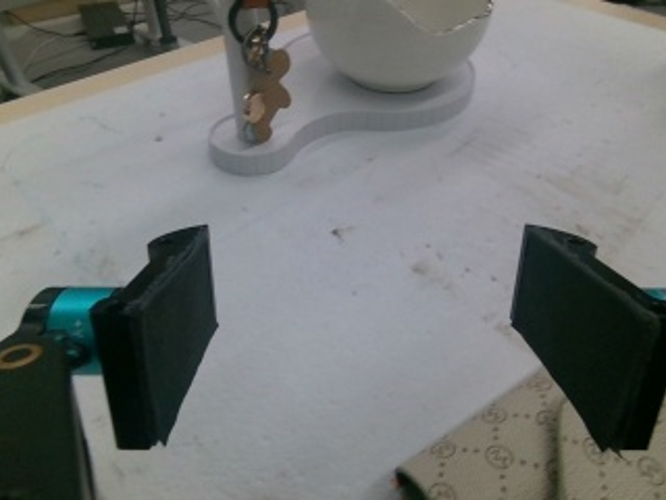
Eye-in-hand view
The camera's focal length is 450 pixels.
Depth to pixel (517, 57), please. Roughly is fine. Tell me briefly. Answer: Around 45 centimetres.
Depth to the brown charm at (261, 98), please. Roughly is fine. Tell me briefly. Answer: Around 28 centimetres.
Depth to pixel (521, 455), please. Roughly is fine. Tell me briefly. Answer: Around 15 centimetres.
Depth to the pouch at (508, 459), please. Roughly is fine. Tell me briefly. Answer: Around 15 centimetres.
